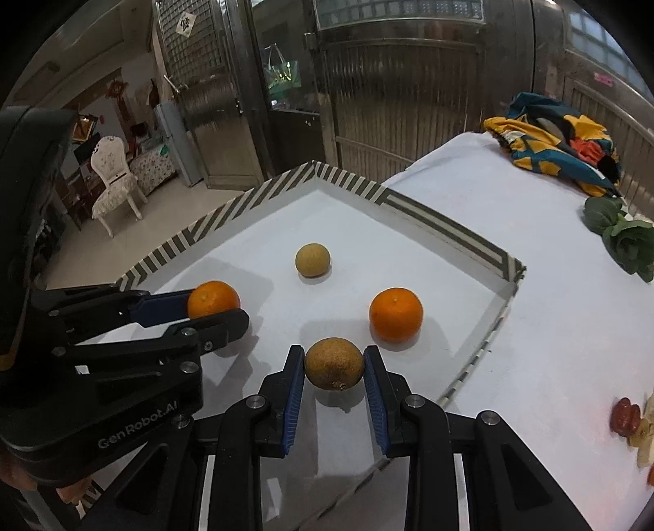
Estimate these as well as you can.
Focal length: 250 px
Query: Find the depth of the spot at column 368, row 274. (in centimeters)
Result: 18
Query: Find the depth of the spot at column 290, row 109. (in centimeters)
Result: 126
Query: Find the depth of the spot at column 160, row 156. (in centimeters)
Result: 218
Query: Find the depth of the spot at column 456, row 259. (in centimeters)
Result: 17
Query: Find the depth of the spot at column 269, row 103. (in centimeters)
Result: 137
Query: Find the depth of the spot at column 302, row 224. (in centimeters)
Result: 23
